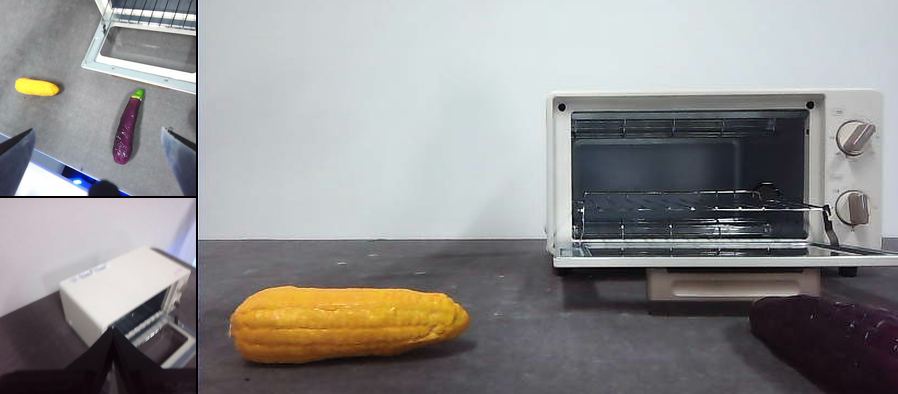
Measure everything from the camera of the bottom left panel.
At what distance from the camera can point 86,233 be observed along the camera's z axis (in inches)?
28.59

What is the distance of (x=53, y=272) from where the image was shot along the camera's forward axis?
29.13 inches

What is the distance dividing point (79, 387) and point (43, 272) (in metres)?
0.699

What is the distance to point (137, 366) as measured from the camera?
78 millimetres

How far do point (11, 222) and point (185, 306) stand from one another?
2.209 ft

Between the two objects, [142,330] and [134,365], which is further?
[142,330]

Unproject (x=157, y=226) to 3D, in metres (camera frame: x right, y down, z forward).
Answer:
(0.322, -0.378, 0.989)

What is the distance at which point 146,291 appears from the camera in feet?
1.636

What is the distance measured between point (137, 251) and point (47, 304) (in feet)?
1.329

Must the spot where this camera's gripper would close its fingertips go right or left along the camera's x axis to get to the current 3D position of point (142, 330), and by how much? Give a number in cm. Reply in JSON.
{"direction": "right", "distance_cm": 13.9}

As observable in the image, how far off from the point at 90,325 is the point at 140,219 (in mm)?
636

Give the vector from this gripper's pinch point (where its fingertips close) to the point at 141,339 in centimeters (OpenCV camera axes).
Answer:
(13.0, 11.1, 46.4)

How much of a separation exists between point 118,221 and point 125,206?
0.063 metres

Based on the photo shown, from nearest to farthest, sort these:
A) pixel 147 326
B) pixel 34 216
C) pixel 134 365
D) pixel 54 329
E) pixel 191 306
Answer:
pixel 134 365, pixel 34 216, pixel 147 326, pixel 54 329, pixel 191 306

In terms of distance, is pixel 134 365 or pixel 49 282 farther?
pixel 49 282

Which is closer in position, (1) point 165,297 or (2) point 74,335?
(1) point 165,297

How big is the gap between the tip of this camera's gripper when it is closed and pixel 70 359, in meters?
0.501

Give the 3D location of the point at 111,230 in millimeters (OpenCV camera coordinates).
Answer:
(59, -281, 800)

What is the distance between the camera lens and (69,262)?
0.760 metres

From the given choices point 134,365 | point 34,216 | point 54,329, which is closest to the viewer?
point 134,365

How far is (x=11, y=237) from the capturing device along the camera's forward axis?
56.9 cm

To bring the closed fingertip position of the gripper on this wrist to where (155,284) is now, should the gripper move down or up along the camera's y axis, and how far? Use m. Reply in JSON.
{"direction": "up", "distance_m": 0.063}

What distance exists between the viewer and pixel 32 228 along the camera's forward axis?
0.591 metres

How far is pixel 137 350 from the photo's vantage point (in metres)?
0.092

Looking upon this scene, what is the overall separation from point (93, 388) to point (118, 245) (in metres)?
0.862

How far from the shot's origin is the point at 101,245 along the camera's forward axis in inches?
31.93

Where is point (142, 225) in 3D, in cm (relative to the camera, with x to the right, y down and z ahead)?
(22.2, -34.8, 90.9)
